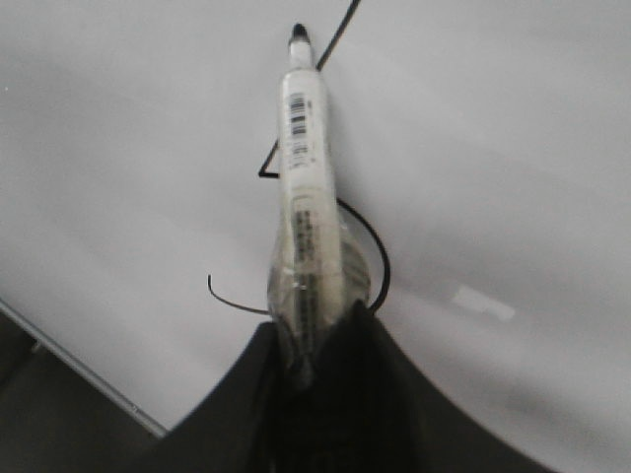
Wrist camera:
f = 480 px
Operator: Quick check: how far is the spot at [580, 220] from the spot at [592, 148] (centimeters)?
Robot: 2.1 centimeters
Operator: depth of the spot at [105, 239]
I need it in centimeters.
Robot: 29.5 centimeters
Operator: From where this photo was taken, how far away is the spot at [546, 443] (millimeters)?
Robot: 175 millimeters
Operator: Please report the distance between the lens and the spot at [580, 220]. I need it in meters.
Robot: 0.140 meters
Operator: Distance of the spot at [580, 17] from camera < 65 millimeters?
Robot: no
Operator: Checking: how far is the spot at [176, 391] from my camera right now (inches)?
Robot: 12.9 inches
